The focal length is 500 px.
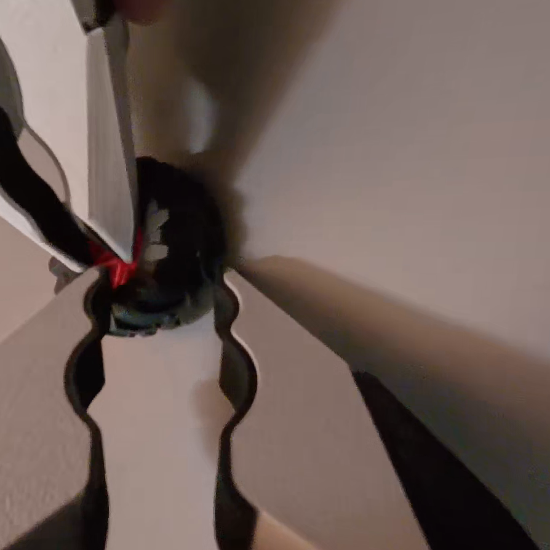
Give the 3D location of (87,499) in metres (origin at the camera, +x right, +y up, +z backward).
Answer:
(-0.027, -0.032, -0.064)

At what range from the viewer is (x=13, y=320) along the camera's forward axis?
0.656 ft

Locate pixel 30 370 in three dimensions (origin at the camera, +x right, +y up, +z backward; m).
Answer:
(-0.047, -0.018, -0.085)

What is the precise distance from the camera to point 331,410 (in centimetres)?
8.9

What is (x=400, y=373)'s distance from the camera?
0.132 m

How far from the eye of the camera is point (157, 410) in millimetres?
163

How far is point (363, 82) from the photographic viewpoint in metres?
0.142

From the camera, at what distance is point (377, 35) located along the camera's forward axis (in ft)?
0.465

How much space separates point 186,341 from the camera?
0.525ft

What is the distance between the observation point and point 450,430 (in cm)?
12.7

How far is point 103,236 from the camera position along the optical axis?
130mm
